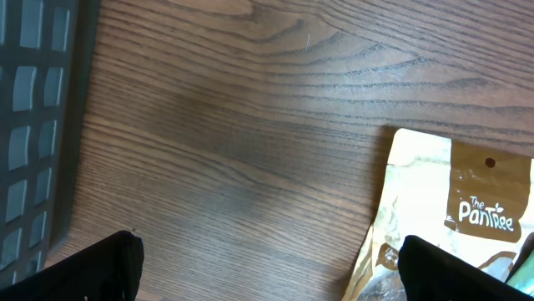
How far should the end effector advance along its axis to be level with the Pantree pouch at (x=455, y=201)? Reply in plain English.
Along the gripper's pointing direction, the Pantree pouch at (x=455, y=201) lies ahead of the fingertips by 85 millimetres.

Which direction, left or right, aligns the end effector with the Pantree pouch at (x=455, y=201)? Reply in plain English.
Relative to the end effector, the Pantree pouch at (x=455, y=201) falls on the right.

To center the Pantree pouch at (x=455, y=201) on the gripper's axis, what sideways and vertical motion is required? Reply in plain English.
The alignment correction needed for the Pantree pouch at (x=455, y=201) in the gripper frame is 133 millimetres right and 43 millimetres down.

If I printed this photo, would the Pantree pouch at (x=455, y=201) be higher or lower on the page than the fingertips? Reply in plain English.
The Pantree pouch at (x=455, y=201) is higher in the photo.

